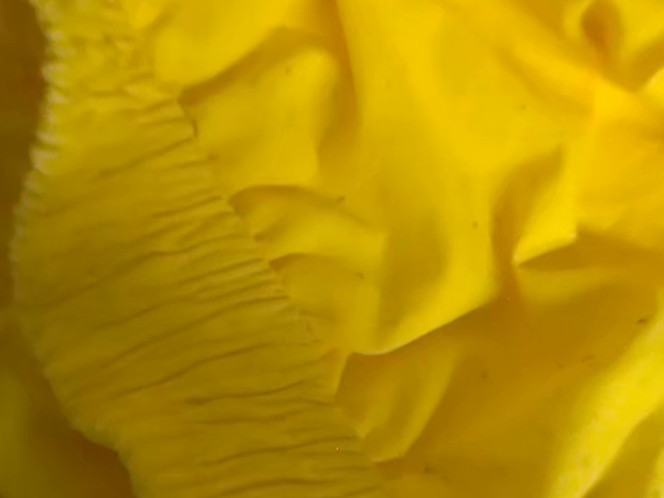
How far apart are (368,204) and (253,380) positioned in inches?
2.00

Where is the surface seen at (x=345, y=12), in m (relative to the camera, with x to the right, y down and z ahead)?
(0.003, -0.047, 0.144)

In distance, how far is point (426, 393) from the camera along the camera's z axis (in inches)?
5.35

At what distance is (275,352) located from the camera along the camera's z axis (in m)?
0.11

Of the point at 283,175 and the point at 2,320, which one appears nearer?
the point at 2,320

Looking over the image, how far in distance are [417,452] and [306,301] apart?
36mm

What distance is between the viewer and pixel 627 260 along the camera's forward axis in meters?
0.15

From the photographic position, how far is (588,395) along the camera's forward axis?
124 mm

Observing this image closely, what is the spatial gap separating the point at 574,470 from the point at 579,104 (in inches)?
3.19

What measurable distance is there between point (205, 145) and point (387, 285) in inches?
1.78

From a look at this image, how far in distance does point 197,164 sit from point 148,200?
0.036 ft

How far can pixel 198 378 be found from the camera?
0.338ft

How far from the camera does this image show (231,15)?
0.444 feet

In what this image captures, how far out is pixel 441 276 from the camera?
140 mm

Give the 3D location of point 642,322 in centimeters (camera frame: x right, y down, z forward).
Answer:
(6.4, 1.5, 13.5)

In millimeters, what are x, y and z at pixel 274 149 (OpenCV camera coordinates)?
(-12, -19, 137)

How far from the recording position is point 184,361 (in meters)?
0.10

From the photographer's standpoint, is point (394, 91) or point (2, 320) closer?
point (2, 320)

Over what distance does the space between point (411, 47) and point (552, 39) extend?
3.4cm

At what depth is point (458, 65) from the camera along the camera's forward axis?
5.89 inches
